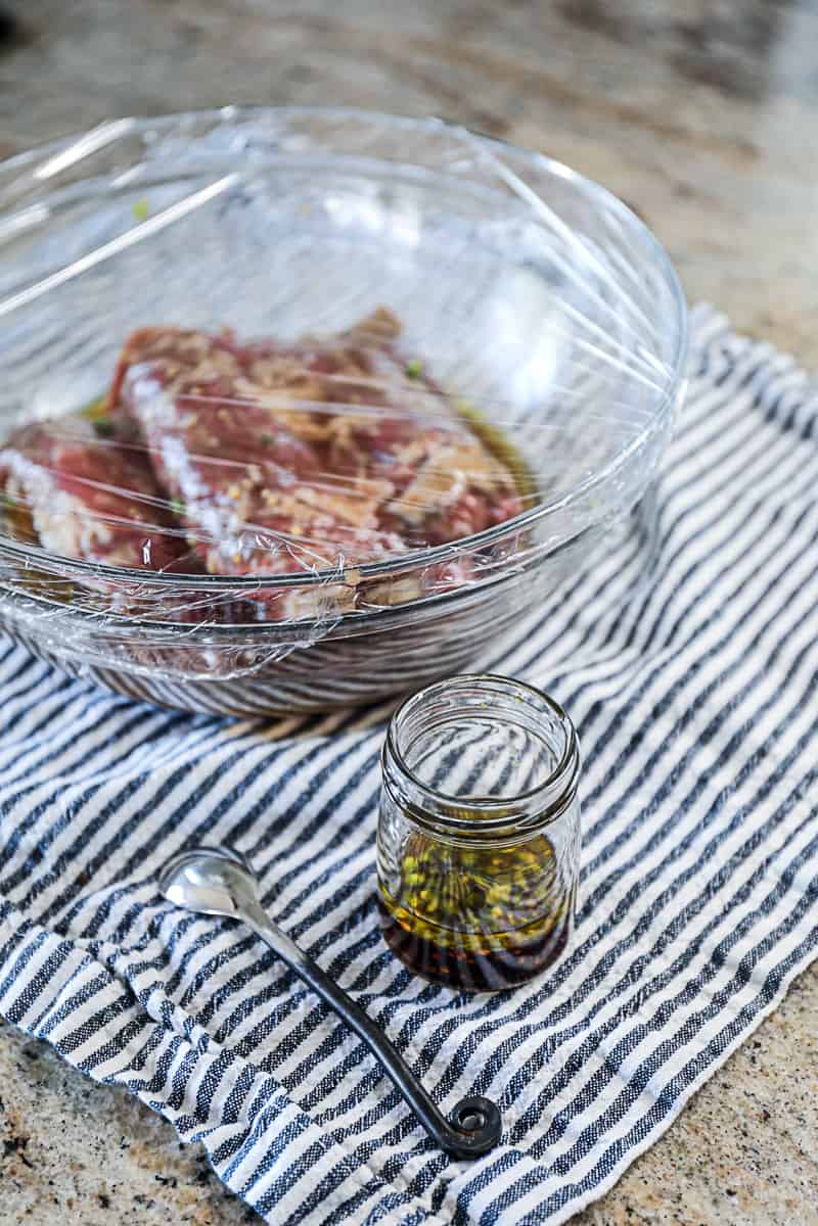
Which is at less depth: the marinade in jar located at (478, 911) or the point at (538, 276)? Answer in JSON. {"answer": "marinade in jar located at (478, 911)"}
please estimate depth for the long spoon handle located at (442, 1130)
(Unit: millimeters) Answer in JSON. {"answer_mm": 560}
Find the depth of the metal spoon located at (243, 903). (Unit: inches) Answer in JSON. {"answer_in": 24.4}
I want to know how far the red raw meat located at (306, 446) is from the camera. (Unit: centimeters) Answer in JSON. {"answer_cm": 70.5}
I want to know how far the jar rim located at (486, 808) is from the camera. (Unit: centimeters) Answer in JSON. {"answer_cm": 56.0}
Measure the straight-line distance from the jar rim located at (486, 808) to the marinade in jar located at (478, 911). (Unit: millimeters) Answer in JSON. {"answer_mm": 41}
